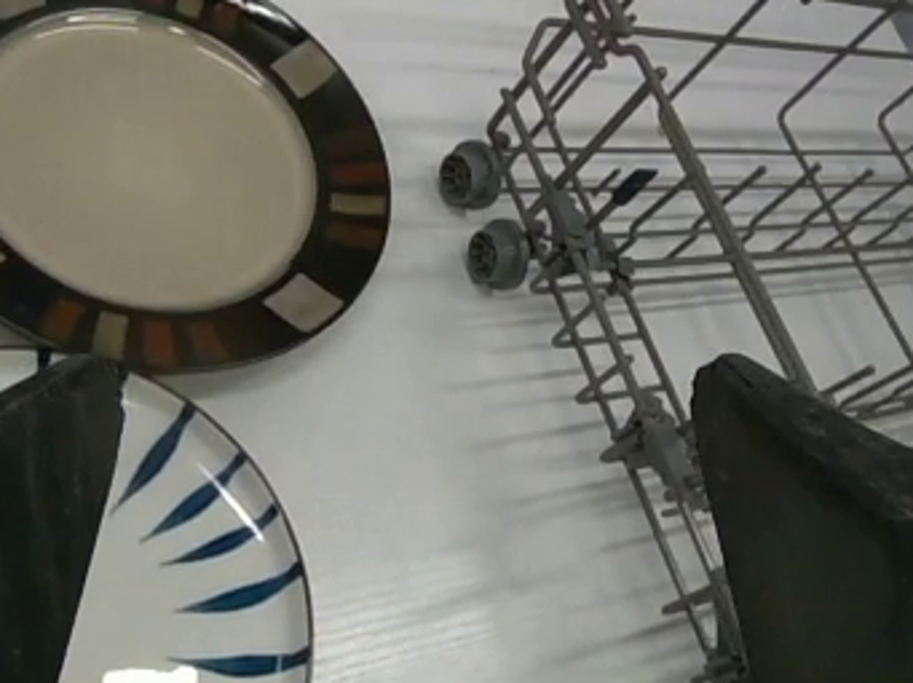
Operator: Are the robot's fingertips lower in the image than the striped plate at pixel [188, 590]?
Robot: No.
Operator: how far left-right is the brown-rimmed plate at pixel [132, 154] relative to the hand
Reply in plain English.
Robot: Something like 13.4 centimetres to the left.
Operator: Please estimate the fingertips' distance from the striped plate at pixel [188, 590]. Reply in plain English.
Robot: Close to 26.6 centimetres.
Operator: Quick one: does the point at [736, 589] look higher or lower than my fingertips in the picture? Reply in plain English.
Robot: In the picture, the point at [736, 589] appears lower than the fingertips.
